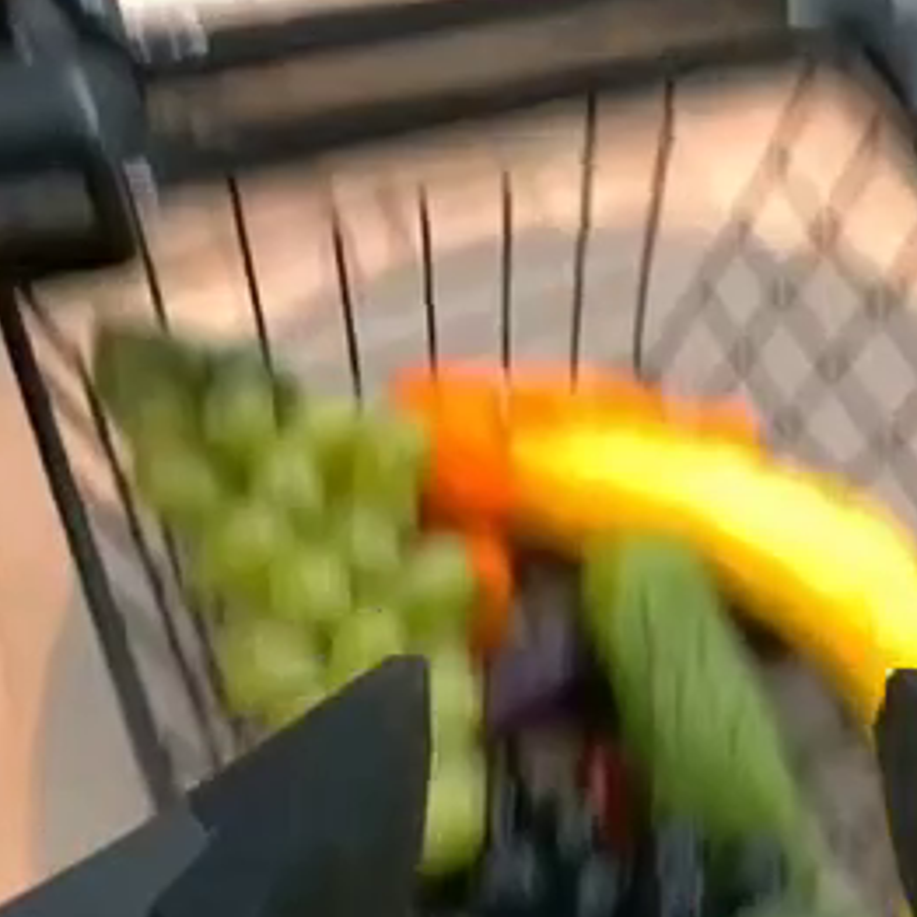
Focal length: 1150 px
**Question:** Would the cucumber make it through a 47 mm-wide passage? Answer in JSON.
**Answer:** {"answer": true}

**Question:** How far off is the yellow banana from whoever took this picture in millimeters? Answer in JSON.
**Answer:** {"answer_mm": 299}

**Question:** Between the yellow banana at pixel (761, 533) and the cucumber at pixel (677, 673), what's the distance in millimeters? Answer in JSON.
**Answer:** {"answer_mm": 49}

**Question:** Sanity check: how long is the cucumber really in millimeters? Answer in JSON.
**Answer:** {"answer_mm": 82}

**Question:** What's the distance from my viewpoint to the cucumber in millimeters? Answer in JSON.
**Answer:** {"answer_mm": 273}

